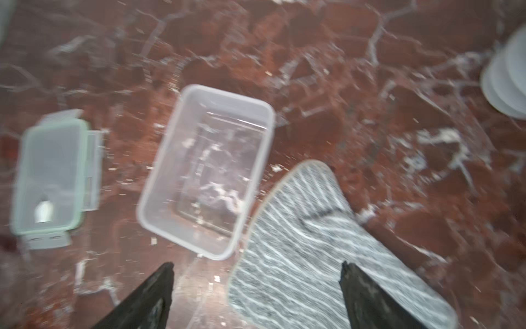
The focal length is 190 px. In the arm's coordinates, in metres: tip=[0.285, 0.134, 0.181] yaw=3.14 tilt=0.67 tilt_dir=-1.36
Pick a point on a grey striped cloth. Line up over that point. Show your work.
Grey striped cloth: at (305, 233)
Where the gripper would land: (277, 228)
Error right in the picture ≈ 0.038 m
Error up in the picture ≈ -0.004 m
Picture right, in the arm's axes = (cos(yaw), sin(yaw)) = (cos(3.14), sin(3.14)) = (-1.000, 0.002)
Picture up, in the arm's axes = (-sin(yaw), cos(yaw)) = (-0.002, -1.000)
Move = error right * picture right + error up * picture up = 0.038 * (-1.000, 0.002) + (-0.004) * (-0.002, -1.000) = (-0.038, 0.004) m
New position = tip + move = (0.285, 0.134) + (-0.038, 0.004) = (0.247, 0.138) m
Length of the move = sqrt((-0.038)^2 + 0.004^2) = 0.038 m
Lined up before moving (within 0.02 m)? 0.038 >= 0.02, so no
